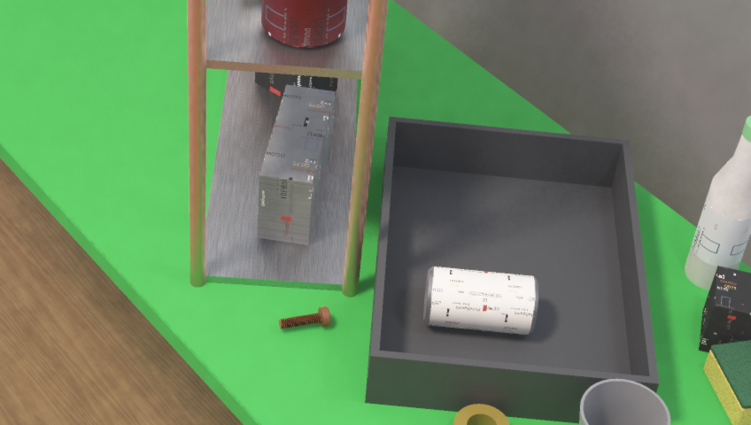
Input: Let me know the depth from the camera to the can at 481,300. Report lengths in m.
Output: 1.55 meters
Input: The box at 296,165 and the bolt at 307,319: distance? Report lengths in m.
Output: 0.18 meters
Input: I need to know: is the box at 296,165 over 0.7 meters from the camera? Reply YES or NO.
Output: YES
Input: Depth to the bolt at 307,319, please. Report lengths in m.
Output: 1.57 meters
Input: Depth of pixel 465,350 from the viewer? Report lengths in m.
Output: 1.58 meters
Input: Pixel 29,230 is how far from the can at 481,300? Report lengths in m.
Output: 1.60 meters
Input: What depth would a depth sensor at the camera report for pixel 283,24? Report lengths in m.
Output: 1.42 meters
